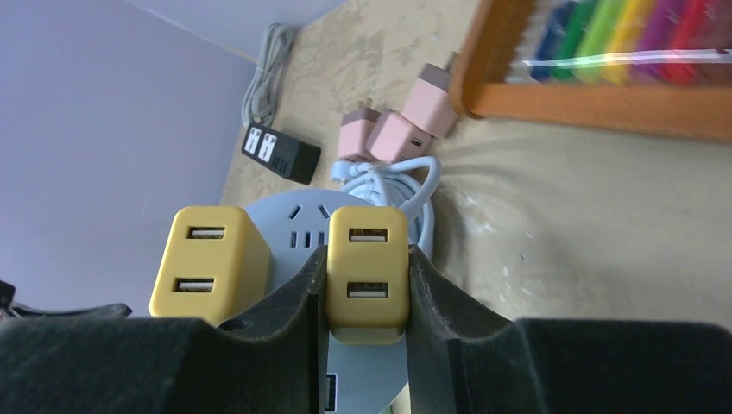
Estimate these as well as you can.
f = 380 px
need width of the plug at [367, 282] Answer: About 2.4 cm
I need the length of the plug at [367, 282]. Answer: About 4.3 cm
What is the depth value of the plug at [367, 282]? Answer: About 11.2 cm
